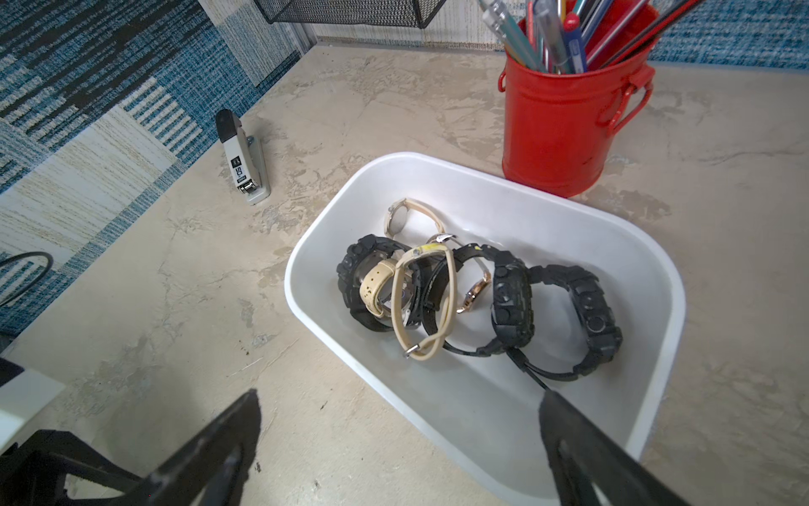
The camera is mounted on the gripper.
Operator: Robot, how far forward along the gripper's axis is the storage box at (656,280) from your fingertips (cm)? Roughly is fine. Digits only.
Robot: 8
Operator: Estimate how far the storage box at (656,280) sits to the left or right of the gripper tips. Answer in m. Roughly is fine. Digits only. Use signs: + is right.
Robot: 0.15
